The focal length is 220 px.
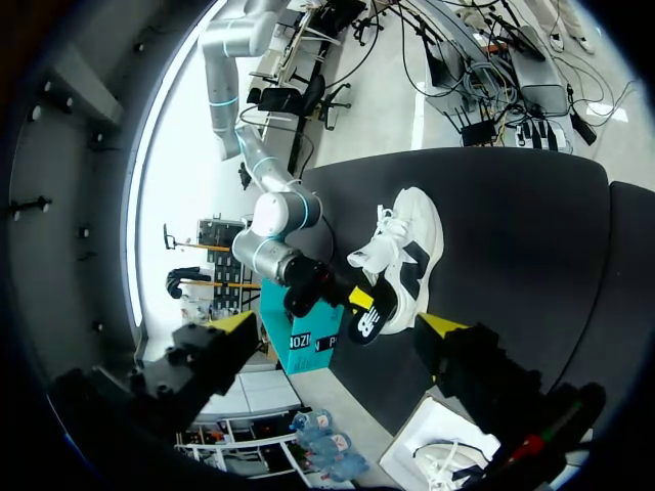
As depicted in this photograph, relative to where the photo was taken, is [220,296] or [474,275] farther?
[220,296]

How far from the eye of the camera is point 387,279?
36.4cm

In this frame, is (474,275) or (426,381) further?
(426,381)

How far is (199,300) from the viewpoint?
2.855 metres

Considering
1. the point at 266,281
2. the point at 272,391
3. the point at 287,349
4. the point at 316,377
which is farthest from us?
the point at 272,391

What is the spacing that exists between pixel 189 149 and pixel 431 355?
3.455 m

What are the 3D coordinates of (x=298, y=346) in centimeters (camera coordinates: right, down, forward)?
(-9.9, 30.9, 57.2)

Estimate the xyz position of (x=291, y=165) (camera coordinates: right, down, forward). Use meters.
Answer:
(-0.672, -1.239, 3.348)

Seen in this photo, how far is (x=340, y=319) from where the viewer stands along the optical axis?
2.058 ft

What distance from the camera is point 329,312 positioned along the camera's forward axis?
59.6 cm

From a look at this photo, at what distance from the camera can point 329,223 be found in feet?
2.471

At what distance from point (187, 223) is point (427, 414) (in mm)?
3360

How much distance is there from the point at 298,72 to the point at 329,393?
4761 millimetres

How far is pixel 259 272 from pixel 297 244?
20.26 inches

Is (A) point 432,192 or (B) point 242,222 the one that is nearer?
(A) point 432,192

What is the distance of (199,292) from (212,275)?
57.8cm

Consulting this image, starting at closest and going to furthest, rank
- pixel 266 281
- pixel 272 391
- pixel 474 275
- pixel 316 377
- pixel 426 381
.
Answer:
pixel 474 275 < pixel 426 381 < pixel 266 281 < pixel 316 377 < pixel 272 391

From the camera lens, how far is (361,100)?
76.38 inches

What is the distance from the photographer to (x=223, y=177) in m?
2.783

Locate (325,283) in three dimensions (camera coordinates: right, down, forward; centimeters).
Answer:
(-1.2, 8.1, 40.0)

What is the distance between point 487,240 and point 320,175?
2.254 feet

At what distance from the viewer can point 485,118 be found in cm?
75.3

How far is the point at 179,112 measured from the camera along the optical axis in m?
2.187
